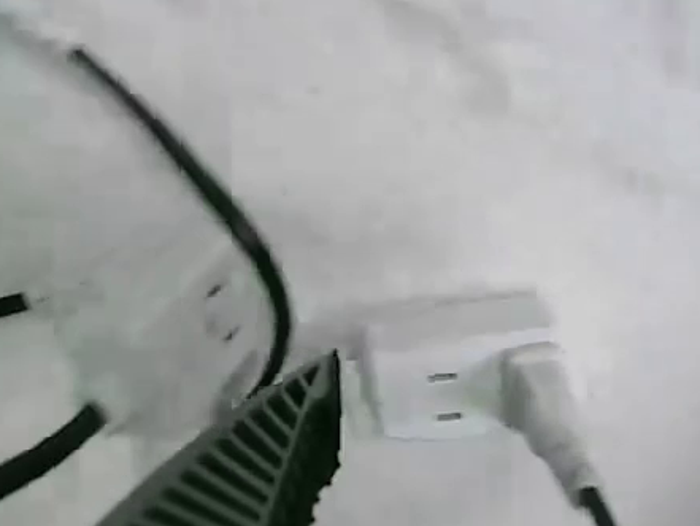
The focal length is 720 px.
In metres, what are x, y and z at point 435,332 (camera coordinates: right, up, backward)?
(0.021, -0.017, -0.179)

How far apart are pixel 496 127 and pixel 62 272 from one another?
0.350ft

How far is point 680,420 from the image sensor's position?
0.644 ft

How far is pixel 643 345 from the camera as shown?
18.3 cm

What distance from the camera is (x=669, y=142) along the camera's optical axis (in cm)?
15.4

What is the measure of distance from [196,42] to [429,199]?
6.0 cm

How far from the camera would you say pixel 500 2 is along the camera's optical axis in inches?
5.29

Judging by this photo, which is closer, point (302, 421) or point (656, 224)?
point (302, 421)

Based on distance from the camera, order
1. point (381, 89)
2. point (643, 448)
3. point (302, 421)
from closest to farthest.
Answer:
point (302, 421)
point (381, 89)
point (643, 448)

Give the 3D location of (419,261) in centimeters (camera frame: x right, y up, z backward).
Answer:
(1.7, 0.0, -17.2)

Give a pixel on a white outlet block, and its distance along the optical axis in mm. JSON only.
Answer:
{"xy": [440, 366], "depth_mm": 182}

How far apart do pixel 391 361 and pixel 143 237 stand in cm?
6.7

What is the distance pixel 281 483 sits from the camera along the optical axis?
0.099 m

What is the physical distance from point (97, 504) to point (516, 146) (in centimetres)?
16.5

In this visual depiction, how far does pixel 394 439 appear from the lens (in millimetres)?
199

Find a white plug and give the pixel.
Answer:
(540, 386)

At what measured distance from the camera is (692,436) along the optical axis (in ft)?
0.653

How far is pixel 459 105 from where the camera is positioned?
14.8 centimetres

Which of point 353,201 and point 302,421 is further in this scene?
point 353,201
